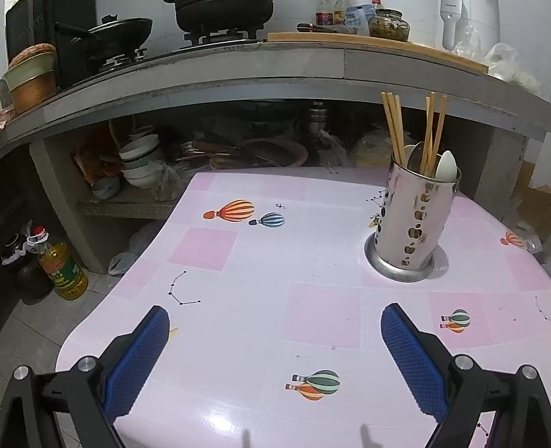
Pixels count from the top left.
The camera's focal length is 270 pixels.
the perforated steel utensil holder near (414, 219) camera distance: 30.9 centimetres
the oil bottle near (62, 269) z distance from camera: 83.2 centimetres
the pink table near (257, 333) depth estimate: 30.3 centimetres
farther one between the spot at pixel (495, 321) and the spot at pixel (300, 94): The spot at pixel (300, 94)
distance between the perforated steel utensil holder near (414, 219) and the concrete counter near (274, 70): 34.3 centimetres
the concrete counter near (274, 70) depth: 42.7 centimetres
